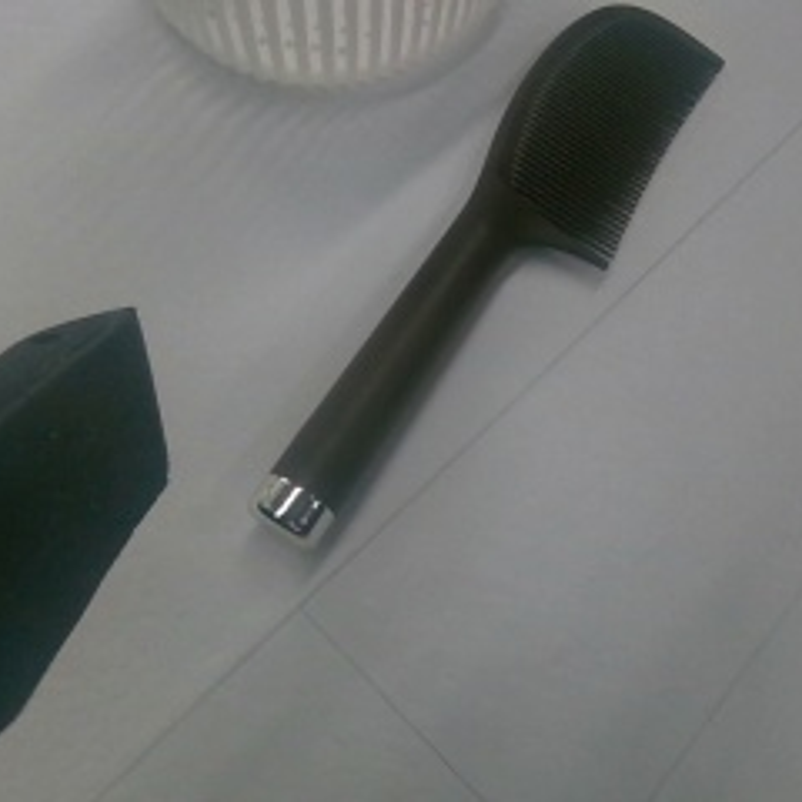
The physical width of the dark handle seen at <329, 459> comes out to two centimetres.
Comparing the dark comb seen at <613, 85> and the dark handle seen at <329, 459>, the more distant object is the dark comb.
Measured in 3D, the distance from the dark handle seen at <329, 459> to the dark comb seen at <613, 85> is fifteen centimetres.
